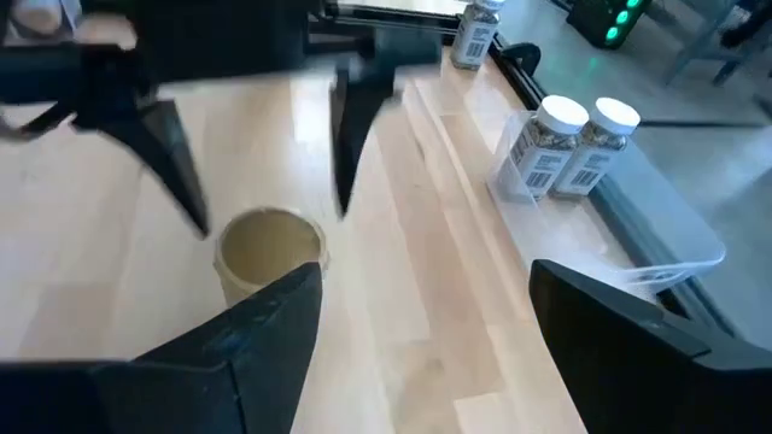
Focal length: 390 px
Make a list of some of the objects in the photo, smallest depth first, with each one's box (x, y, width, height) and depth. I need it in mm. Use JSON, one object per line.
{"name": "black device", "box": [0, 0, 441, 235], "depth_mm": 159}
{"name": "beige cup", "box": [215, 207, 112, 100], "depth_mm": 229}
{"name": "spice jar", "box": [510, 95, 79, 105], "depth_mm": 369}
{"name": "spice jar", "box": [552, 98, 89, 99], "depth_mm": 373}
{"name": "clear plastic bin", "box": [487, 112, 238, 182], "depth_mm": 409}

